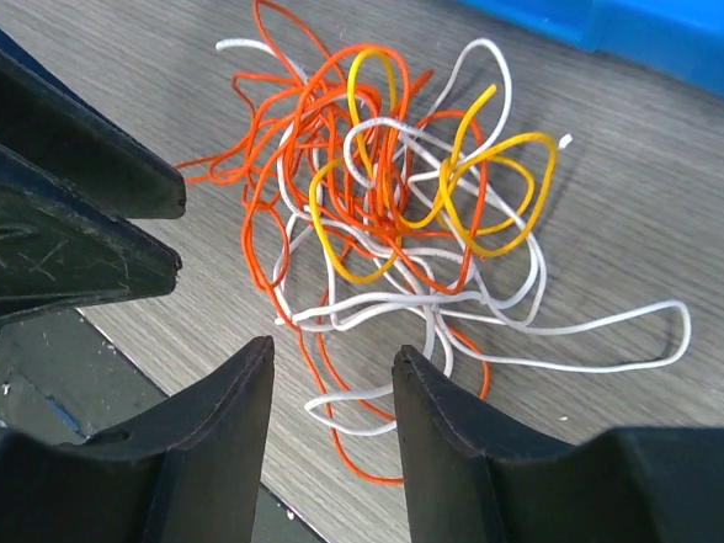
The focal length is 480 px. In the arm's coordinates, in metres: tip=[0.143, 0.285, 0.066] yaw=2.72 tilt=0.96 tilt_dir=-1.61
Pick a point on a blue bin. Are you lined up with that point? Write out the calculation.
Blue bin: at (681, 37)
Going straight down, the gripper lands at: (393, 339)
Error right in the image ≈ 0.090 m
Error up in the image ≈ 0.079 m
Image right, in the arm's axes = (cos(yaw), sin(yaw)) = (cos(2.72), sin(2.72)) = (-0.912, 0.409)
Image up, in the arm's axes = (-sin(yaw), cos(yaw)) = (-0.409, -0.912)
Move = error right × image right + error up × image up = 0.090 × (-0.912, 0.409) + 0.079 × (-0.409, -0.912) = (-0.114, -0.035) m
New position = tip + move = (0.143, 0.285) + (-0.114, -0.035) = (0.029, 0.250) m
Distance to move = √((-0.114)² + (-0.035)²) = 0.119 m
Lined up (within 0.02 m)? 0.119 ≥ 0.02, so no
